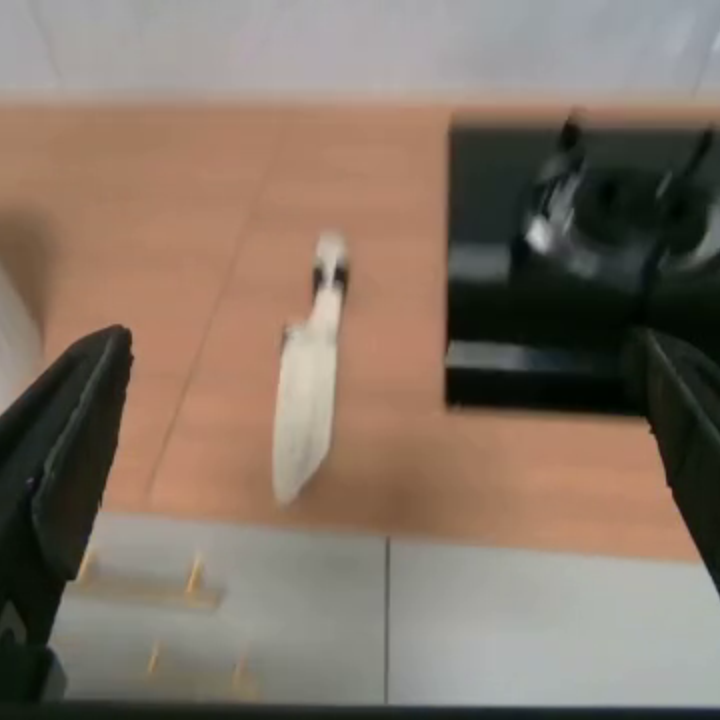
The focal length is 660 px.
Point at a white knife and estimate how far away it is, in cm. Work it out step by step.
Position in the image: (307, 369)
Opposite edges: (280, 366), (335, 372)
Span in the image = sqrt((335 - 280)^2 + (372 - 366)^2) = 55 px
Real span: about 4.4 cm
Depth = focal length * real span / span in the image = 660 * 4.4 / 55 = 52.8 cm
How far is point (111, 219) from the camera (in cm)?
66.1
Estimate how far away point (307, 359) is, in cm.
51.5
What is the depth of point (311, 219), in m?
0.63
